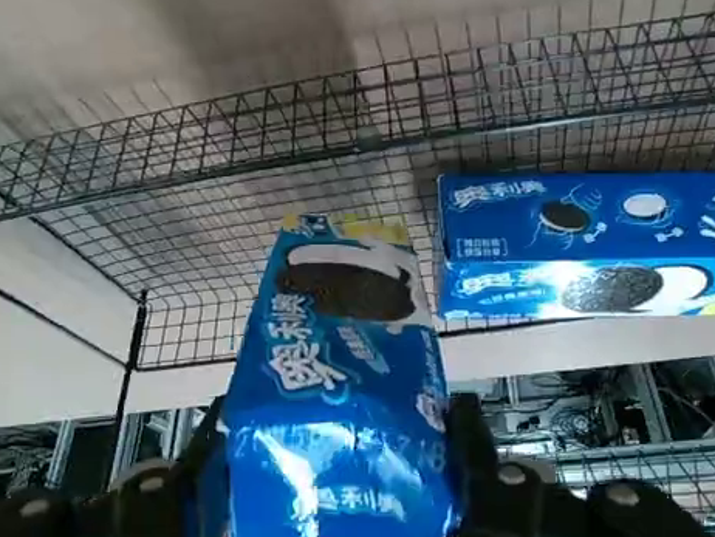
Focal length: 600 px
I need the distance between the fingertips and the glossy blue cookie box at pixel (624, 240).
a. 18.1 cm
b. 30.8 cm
a
